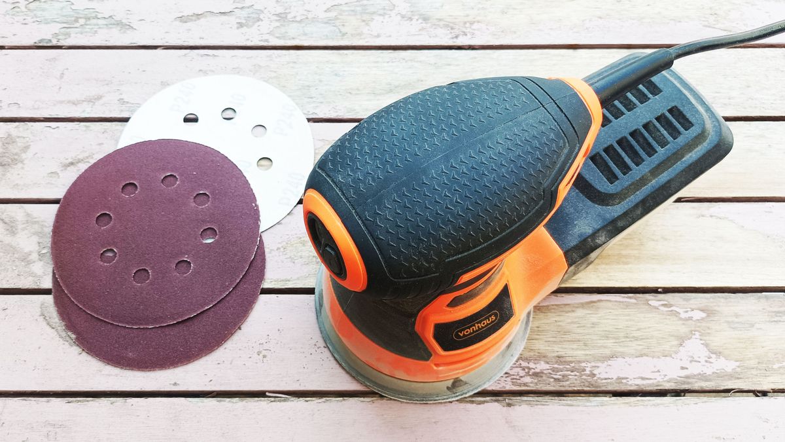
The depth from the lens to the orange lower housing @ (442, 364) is 50 centimetres.
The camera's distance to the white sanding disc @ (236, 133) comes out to 60 centimetres.
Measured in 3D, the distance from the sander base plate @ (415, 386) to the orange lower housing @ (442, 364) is 3 centimetres.
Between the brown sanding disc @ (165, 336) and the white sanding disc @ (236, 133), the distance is 15 centimetres.
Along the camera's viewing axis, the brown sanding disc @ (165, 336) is 54 centimetres out.
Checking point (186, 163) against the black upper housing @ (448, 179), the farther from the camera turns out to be point (186, 163).
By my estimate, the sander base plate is 52 centimetres from the camera.
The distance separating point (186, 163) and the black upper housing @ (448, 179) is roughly 25 centimetres.
